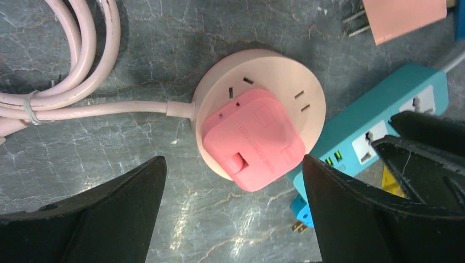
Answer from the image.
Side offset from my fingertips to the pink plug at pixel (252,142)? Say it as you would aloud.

Right twelve millimetres.

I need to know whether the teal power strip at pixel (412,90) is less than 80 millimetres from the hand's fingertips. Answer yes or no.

No.

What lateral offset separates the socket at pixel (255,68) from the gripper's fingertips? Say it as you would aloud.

Right fifteen millimetres.

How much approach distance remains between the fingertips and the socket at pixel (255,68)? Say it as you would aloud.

Forty-six millimetres.

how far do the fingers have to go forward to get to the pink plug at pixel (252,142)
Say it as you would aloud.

Eleven millimetres.

